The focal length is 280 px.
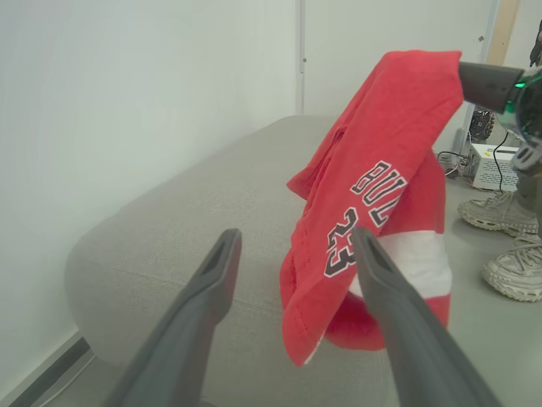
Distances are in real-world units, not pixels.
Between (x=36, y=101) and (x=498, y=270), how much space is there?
1.11 m

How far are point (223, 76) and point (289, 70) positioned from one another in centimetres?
64.0

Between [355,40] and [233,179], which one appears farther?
[355,40]

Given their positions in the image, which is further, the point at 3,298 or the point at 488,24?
the point at 488,24

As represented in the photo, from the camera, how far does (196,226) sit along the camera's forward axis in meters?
0.45

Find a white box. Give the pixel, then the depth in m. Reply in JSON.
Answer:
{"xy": [492, 168], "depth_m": 1.096}

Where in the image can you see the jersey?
(385,169)

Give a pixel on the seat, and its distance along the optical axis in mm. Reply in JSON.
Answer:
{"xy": [193, 226], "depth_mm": 455}

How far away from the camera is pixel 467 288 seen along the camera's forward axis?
0.70 meters

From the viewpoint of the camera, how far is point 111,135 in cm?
67.0

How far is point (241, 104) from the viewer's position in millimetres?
1156

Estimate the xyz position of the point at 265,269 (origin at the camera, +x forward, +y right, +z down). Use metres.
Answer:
(0.366, -0.006, 0.088)

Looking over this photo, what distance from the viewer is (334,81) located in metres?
1.47

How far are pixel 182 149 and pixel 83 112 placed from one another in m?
0.31

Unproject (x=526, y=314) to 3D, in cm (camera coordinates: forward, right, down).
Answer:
(60.5, 65.1, 28.2)

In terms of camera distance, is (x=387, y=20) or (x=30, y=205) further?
(x=387, y=20)

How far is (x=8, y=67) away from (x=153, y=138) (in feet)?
1.09

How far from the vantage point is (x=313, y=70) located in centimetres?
149.0

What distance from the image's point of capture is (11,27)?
0.46 meters

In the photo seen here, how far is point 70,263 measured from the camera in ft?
1.56
